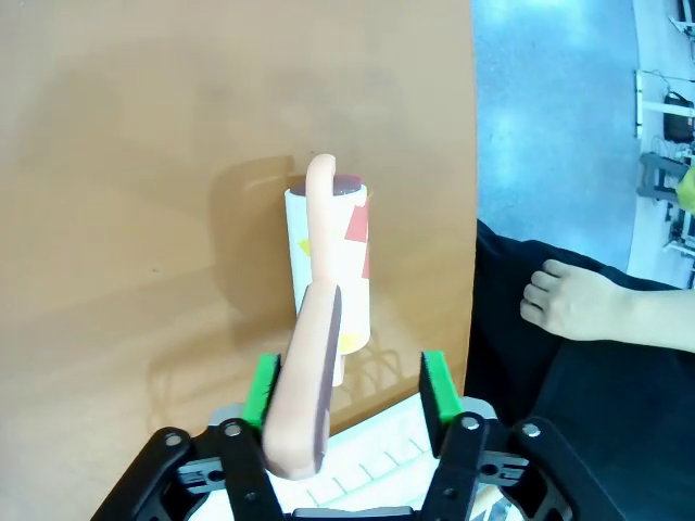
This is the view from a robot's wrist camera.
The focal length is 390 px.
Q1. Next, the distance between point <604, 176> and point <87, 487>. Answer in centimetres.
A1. 237.3

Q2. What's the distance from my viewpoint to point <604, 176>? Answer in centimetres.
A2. 181.9

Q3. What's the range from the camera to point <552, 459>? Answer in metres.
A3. 0.083

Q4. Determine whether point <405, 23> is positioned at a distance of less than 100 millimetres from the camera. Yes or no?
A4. no

